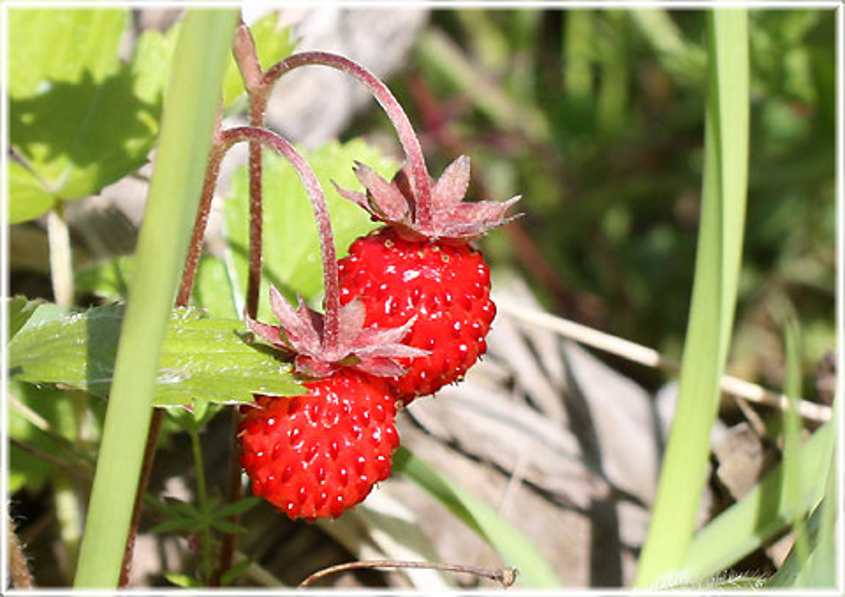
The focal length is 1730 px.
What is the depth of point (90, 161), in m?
0.156
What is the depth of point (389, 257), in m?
0.137
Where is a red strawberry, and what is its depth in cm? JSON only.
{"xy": [425, 272], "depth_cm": 13.6}
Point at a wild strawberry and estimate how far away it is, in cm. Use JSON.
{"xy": [335, 400], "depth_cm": 13.3}
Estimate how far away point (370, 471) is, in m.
0.134
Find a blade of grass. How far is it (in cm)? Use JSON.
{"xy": [154, 286], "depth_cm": 11.0}
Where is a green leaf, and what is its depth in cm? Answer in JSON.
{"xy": [705, 294], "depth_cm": 15.5}
